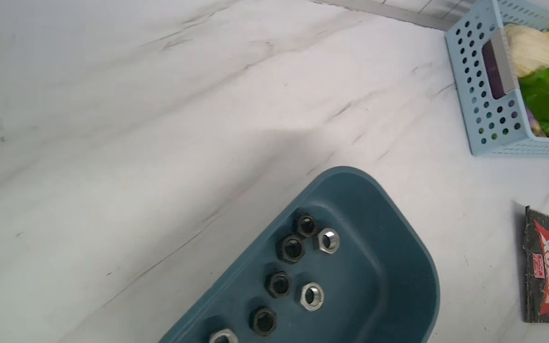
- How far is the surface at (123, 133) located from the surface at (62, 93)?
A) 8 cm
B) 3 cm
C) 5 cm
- C) 5 cm
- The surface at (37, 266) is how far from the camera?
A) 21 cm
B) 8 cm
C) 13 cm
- A) 21 cm
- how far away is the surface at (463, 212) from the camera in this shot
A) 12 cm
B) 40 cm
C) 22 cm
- B) 40 cm
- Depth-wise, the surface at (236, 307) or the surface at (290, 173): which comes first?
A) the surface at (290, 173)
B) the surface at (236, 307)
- B) the surface at (236, 307)
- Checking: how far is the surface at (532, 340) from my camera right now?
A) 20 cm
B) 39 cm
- B) 39 cm
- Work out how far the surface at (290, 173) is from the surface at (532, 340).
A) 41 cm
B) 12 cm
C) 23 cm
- A) 41 cm
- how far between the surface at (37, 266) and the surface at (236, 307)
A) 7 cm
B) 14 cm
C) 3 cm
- B) 14 cm
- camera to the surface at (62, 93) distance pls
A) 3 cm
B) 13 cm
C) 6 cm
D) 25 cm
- D) 25 cm
